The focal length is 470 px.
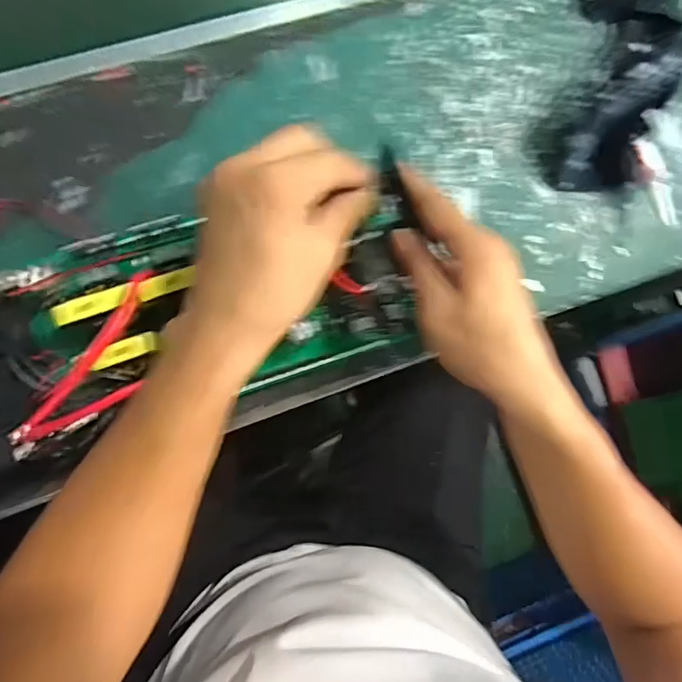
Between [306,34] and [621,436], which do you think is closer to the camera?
[306,34]

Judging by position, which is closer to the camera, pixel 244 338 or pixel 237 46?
pixel 244 338

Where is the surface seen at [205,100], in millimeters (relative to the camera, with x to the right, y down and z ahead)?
(-96, -176, 359)

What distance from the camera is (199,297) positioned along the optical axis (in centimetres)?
25.1

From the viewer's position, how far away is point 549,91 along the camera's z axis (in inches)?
14.01

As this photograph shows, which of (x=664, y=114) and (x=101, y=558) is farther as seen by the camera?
(x=664, y=114)

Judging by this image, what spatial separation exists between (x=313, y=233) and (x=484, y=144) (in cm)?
18.9

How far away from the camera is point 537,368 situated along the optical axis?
24.1 centimetres

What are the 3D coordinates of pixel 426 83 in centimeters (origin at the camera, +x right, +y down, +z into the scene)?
(6.8, -19.9, 35.8)

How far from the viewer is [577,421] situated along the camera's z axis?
0.254 metres

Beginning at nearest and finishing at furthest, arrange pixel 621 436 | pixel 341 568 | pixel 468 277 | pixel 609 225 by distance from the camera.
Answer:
pixel 468 277, pixel 609 225, pixel 341 568, pixel 621 436

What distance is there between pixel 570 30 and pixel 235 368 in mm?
372

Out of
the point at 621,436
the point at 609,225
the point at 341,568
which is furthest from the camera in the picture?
the point at 621,436

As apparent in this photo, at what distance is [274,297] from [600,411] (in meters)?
0.869

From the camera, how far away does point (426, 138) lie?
0.355 m

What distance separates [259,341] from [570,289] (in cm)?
24.9

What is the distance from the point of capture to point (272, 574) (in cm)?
42.8

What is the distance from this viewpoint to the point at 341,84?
0.358 meters

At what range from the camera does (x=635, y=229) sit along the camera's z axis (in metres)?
0.355

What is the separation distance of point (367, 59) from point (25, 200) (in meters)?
0.263

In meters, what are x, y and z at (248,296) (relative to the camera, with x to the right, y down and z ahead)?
(-0.044, -0.022, 0.241)

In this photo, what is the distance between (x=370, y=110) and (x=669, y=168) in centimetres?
24.6

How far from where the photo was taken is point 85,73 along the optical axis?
36.1 cm
